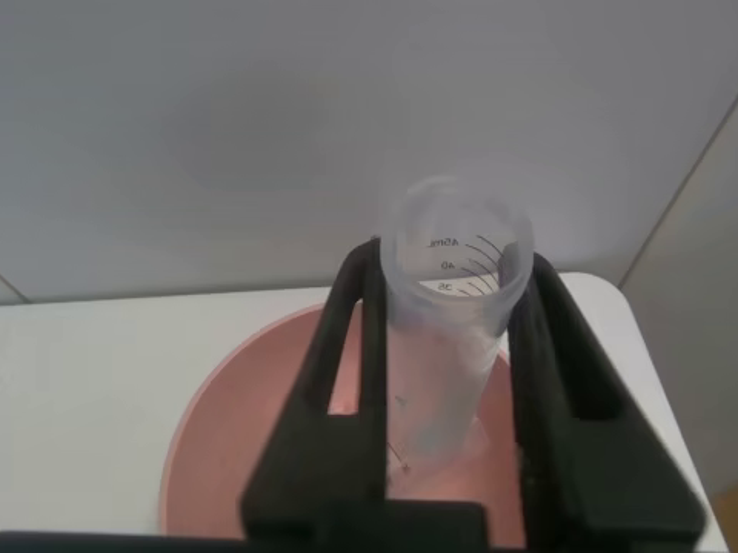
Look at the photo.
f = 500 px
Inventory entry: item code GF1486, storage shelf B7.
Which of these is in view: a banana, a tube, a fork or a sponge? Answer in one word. Tube
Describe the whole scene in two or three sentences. A black gripper holds a clear tube with printed graduation marks over a round pink dish. The dish rests on a white surface, with a plain grey surface behind it.
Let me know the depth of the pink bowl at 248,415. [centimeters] About 22.8 centimetres
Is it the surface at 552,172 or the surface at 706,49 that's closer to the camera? The surface at 706,49
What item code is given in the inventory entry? The item code is GF1486.
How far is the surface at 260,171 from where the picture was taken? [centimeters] About 25.1 centimetres
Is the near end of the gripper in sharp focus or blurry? Blurry
